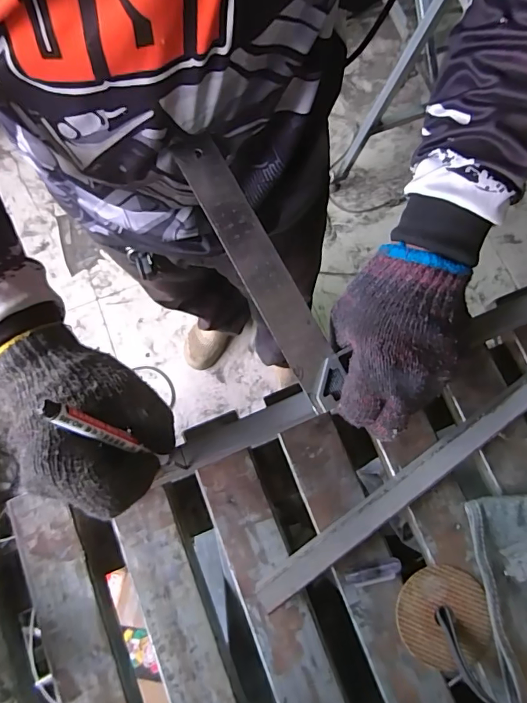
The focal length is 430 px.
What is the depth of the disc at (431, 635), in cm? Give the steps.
Opposite edges: (445, 564), (445, 673)
Real size: about 8.5 cm
Apparent size = 673 - 564 = 109 px
Depth = focal length * real size / apparent size = 430 * 8.5 / 109 = 33.5 cm
